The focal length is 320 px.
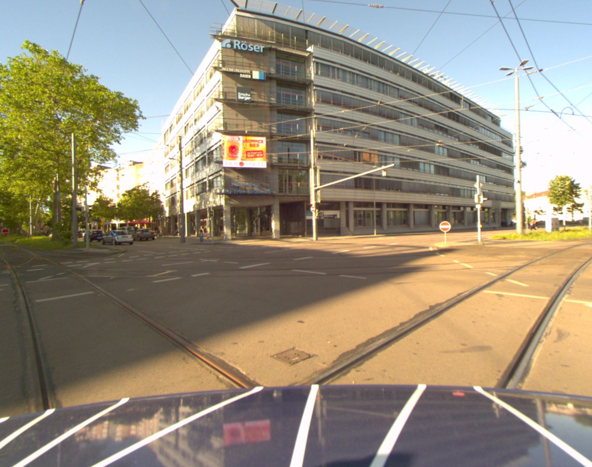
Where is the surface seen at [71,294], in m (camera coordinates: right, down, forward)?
(-5.91, 1.61, 8.84)

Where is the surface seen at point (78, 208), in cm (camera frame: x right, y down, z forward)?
(-1559, -182, 2388)

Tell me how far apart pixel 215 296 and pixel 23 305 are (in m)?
4.30

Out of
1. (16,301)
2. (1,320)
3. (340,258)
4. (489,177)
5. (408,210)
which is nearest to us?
(1,320)

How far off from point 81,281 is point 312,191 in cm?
2625

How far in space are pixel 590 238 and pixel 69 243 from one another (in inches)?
1721

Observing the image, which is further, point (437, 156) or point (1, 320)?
point (437, 156)

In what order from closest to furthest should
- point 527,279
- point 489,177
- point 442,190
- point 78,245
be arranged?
point 527,279 → point 78,245 → point 442,190 → point 489,177

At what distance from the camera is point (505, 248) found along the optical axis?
1858cm

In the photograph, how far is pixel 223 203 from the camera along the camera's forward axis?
34.9 metres

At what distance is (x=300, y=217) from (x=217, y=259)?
23475mm

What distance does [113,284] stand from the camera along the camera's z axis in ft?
32.9

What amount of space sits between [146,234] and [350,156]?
26.7 metres

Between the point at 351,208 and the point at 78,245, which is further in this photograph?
the point at 351,208

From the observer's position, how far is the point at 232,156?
3290 centimetres

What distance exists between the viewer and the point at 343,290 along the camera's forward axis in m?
8.00

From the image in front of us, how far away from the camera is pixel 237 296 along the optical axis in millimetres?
7735

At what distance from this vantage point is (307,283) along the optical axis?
8.99 metres

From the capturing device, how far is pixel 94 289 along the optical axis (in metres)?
9.41

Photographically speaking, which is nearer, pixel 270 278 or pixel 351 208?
pixel 270 278

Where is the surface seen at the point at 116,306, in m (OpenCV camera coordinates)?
(-3.89, 1.58, 7.22)

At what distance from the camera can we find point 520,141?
976 inches

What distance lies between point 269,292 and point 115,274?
7.16m
